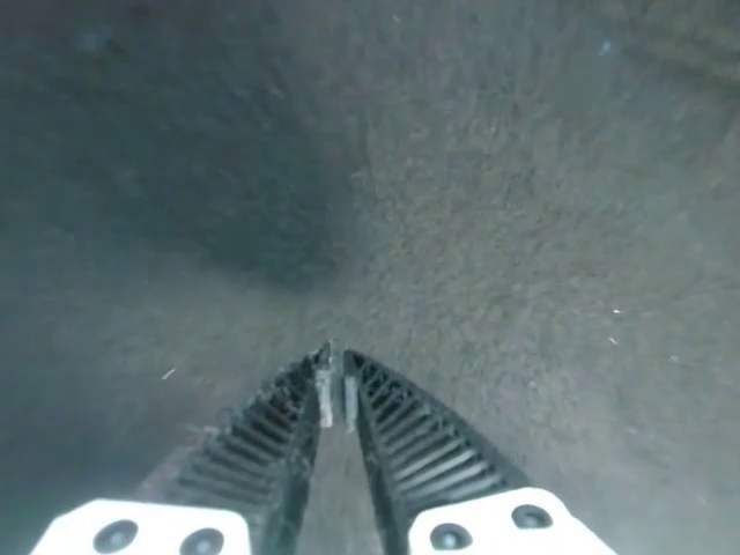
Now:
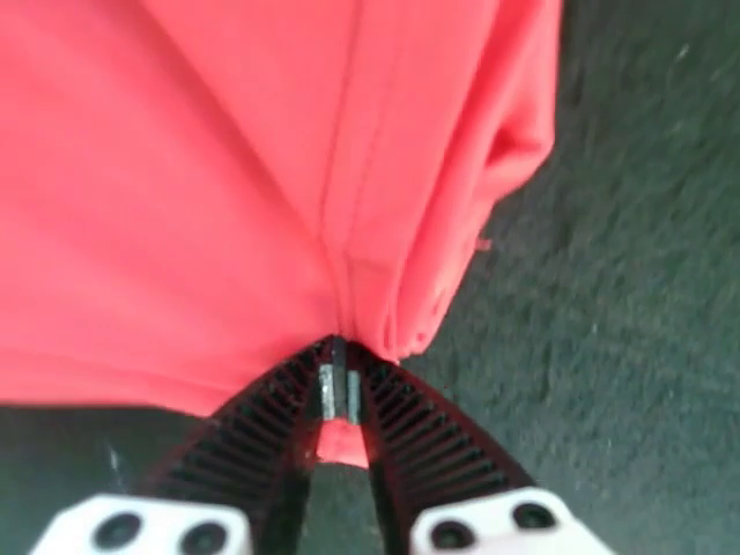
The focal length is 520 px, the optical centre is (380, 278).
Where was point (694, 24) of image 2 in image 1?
out of view
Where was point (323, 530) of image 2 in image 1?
[119, 243]
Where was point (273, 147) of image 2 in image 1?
out of view
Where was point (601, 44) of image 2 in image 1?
out of view
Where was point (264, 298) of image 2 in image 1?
out of view
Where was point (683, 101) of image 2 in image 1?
out of view
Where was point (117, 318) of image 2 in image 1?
out of view
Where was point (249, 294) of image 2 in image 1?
out of view
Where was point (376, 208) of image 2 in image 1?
out of view
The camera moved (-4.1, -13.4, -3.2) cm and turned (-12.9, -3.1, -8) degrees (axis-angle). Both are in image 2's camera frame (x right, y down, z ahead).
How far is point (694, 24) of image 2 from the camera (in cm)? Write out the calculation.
In image 1: out of view, so can't triangulate
Depth: about 10.9 cm
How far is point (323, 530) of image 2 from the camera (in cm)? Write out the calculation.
In image 1: (119, 243)
Lens distortion: small
Without the rotation = (119, 243) rotated by (12.9, 3.1, 8) degrees = (157, 89)
Parallax in y = 89 - 530 = -441 px
Pixels from centre = 89 - 278 = -189 px
Depth = (focal length * move down - pixels from centre * move ahead) / parallax = (520 * (-13.4) - (-189) * (-3.2)) / (-441) = (-6968 - 604.8) / (-441) = -7572.8 / (-441) = 17.2 cm
